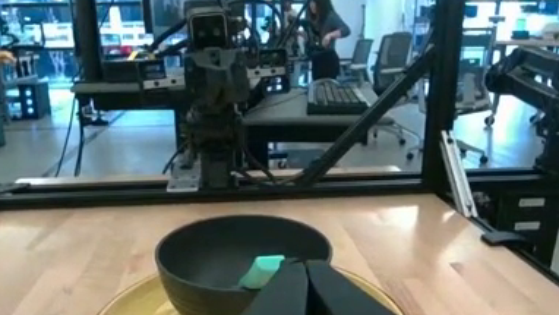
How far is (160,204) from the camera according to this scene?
2.380ft

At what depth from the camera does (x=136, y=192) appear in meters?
0.738

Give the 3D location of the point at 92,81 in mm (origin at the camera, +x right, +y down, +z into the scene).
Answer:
(-461, -186, 1173)

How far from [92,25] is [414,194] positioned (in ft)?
2.798

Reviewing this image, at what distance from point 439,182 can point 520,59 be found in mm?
253

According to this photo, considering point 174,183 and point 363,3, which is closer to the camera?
point 174,183

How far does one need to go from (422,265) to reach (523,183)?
35.4 cm

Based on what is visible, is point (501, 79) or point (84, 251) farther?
point (501, 79)

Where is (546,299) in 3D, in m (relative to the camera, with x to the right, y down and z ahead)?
(0.262, 0.139, 0.459)

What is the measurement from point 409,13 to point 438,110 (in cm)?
405.1

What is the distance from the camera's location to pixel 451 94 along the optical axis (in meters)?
0.743

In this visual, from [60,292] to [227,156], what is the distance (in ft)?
1.123

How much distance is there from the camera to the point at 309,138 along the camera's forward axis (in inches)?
43.69

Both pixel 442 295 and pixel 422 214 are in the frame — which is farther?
pixel 422 214

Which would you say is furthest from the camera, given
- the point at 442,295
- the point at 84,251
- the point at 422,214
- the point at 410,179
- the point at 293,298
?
the point at 410,179

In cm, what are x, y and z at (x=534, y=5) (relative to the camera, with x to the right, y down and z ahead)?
(225.6, -133.6, 438.3)

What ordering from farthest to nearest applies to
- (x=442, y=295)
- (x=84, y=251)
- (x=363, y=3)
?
(x=363, y=3) > (x=84, y=251) > (x=442, y=295)

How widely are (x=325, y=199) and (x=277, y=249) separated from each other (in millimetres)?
301

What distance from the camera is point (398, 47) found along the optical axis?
4.346 meters

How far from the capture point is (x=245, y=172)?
771 millimetres

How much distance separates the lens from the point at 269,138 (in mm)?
1119

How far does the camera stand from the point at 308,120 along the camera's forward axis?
1.100 meters

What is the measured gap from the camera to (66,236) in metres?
0.609
